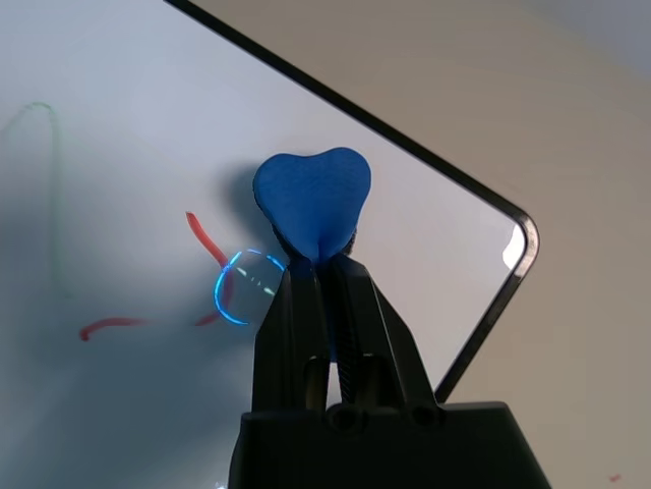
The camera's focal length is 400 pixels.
depth at the eraser (centimetres): 13.4
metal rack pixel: metal rack not found
camera distance the spot at (560,396) minus the spot at (285,362) (centimetres): 11.6
